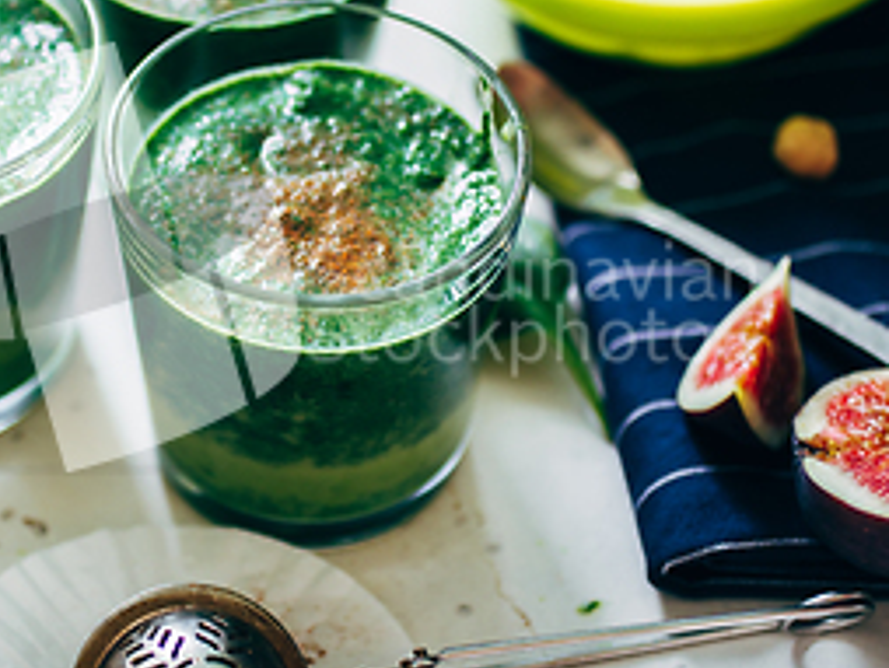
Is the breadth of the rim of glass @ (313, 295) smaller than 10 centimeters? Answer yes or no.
Yes
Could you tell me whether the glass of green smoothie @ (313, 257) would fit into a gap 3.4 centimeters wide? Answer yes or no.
No
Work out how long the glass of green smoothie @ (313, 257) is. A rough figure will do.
About 10 centimeters
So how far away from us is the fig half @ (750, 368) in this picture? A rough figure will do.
About 45 centimeters
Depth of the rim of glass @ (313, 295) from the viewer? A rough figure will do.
About 42 centimeters
